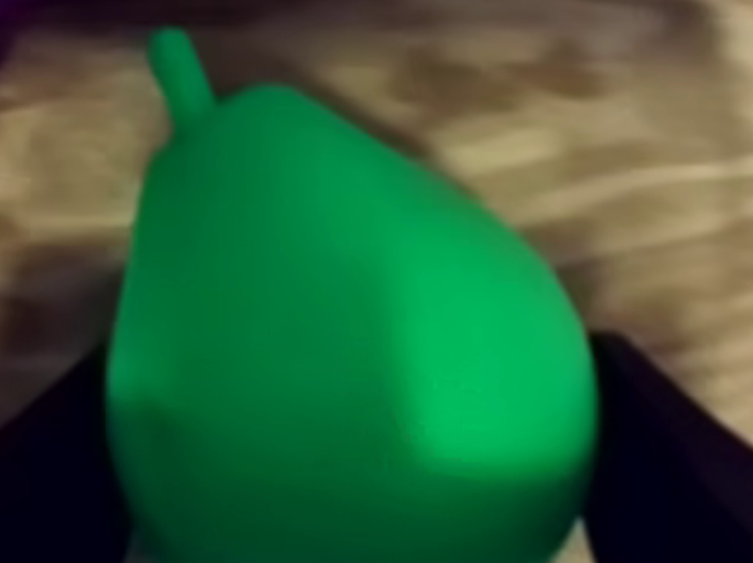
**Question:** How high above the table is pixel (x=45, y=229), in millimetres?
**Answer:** 0 millimetres

